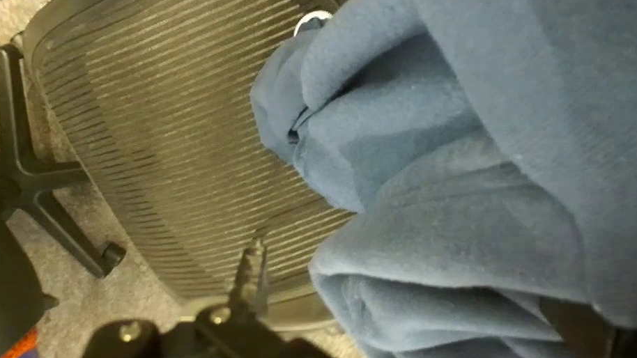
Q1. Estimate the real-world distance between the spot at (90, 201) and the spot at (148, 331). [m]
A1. Roughly 1.278 meters.

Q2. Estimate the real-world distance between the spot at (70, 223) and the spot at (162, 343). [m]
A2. Roughly 1.282 meters.

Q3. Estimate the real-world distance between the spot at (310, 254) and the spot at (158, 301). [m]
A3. Roughly 0.860 meters.

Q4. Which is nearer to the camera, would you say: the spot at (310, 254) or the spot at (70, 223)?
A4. The spot at (310, 254).

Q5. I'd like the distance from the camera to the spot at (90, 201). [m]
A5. Roughly 1.266 meters.

